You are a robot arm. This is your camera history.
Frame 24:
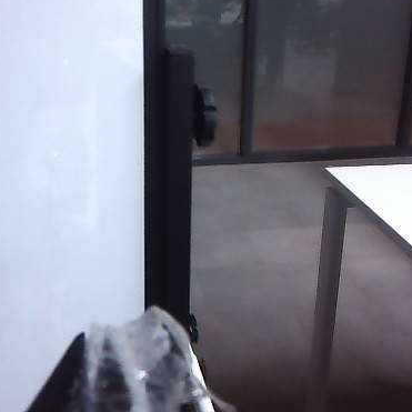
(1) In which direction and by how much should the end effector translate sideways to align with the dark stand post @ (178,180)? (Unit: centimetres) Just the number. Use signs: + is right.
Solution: +3.3
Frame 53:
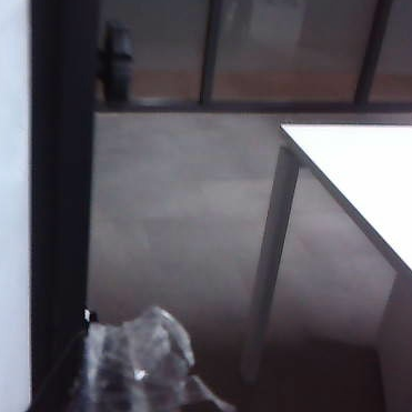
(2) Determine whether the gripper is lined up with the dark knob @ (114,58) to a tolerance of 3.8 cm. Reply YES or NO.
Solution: YES
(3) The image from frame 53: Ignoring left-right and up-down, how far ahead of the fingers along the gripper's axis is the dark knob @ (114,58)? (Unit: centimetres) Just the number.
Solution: 18.9
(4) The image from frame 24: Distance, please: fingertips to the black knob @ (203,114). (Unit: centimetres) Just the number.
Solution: 30.0
